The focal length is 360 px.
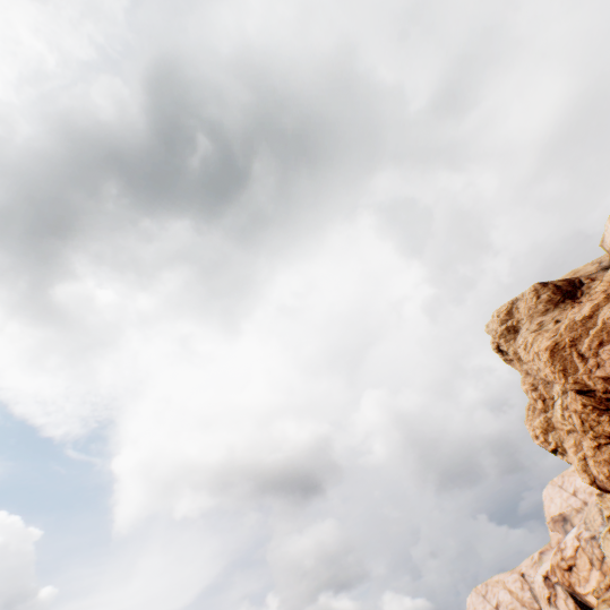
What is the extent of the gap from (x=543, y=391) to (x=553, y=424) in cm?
250

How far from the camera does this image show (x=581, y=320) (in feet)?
75.2

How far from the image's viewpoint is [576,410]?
23.0 metres

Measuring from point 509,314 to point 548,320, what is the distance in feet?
14.1

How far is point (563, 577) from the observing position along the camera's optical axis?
255 ft

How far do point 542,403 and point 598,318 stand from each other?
851cm

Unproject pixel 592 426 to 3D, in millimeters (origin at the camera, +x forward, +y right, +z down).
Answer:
(22172, 18520, 7554)

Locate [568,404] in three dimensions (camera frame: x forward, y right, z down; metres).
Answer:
(23.58, 18.11, 6.61)

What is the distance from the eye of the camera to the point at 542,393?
27651mm

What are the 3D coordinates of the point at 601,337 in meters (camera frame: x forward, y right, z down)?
(21.62, 18.52, 2.03)

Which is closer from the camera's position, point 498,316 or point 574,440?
point 574,440

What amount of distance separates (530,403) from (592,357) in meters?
9.76

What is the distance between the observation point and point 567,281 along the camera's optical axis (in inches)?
1329

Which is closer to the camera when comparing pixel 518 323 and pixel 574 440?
pixel 574 440

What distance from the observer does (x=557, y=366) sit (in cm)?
2319

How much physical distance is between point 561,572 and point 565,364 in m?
88.0

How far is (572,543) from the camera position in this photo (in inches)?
3085

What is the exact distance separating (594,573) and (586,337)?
8436 cm

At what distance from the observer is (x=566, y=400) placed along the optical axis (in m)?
25.2

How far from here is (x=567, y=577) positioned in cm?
7694
